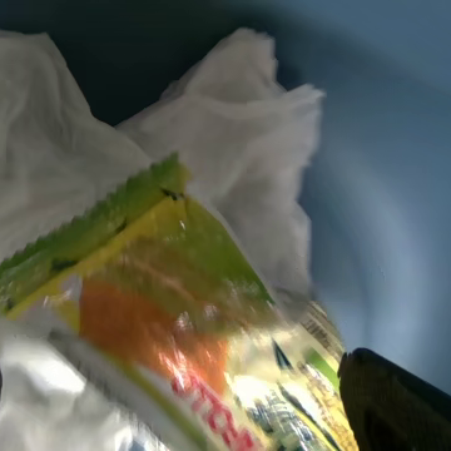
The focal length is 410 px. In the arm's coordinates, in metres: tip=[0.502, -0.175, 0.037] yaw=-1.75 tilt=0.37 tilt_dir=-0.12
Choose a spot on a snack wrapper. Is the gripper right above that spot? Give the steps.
Snack wrapper: at (137, 287)
Where the gripper would land: (166, 364)
Offset right in the picture: about -0.007 m
Offset up in the picture: about 0.020 m
Picture right, in the arm's axes = (cos(yaw), sin(yaw)) = (cos(-1.75), sin(-1.75)) = (-0.178, -0.984)
Picture up, in the arm's axes = (-sin(yaw), cos(yaw)) = (0.984, -0.178)
Move = offset right * picture right + offset up * picture up = -0.007 * (-0.178, -0.984) + 0.020 * (0.984, -0.178) = (0.021, 0.003) m
Target = tip + move = (0.502, -0.175) + (0.021, 0.003) = (0.523, -0.172) m
Length of the move = sqrt(0.021^2 + 0.003^2) = 0.021 m
Lined up (within 0.02 m)? 0.021 >= 0.02, so no
